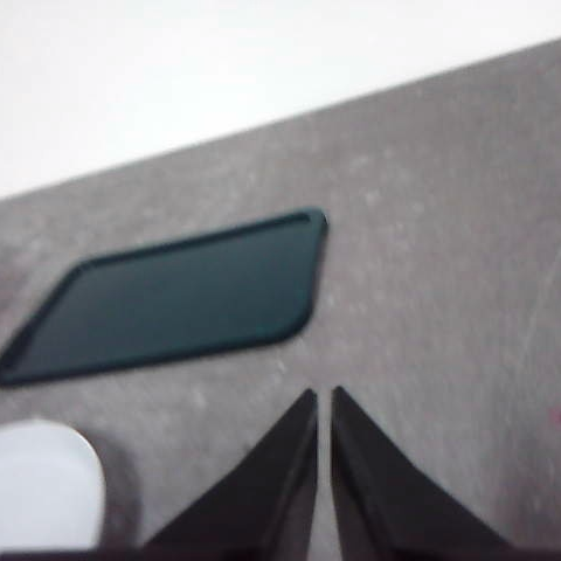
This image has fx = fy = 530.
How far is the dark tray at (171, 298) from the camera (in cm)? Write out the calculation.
Actual span ≈ 26.9 cm
Opposite edges: (10, 342), (319, 269)
Apparent span = √((319 − 10)² + (342 − 269)²) = 318 px
Depth = focal length × actual span ÷ apparent span = 530 × 26.9 ÷ 318 = 44.8 cm
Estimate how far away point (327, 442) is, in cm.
27.2
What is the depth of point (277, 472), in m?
0.08
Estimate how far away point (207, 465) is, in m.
0.28
